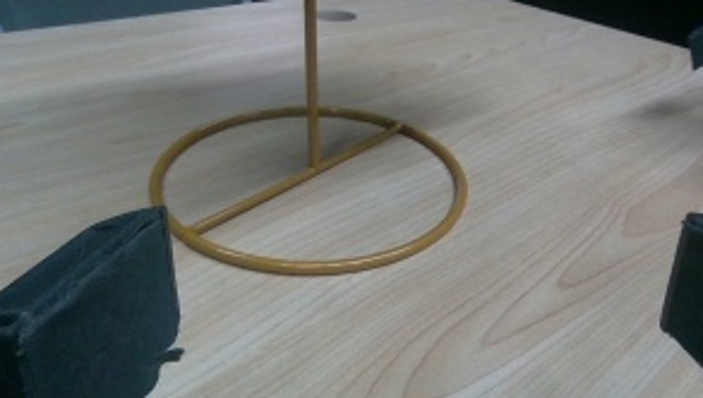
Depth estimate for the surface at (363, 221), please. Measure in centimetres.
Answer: 24.2 cm.
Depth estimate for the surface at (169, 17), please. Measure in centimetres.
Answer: 52.2 cm.
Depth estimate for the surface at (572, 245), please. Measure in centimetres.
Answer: 23.3 cm.
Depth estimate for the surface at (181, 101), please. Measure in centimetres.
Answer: 35.0 cm.
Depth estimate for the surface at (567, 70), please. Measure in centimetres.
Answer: 44.3 cm.
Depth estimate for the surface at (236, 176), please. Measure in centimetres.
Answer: 27.2 cm.
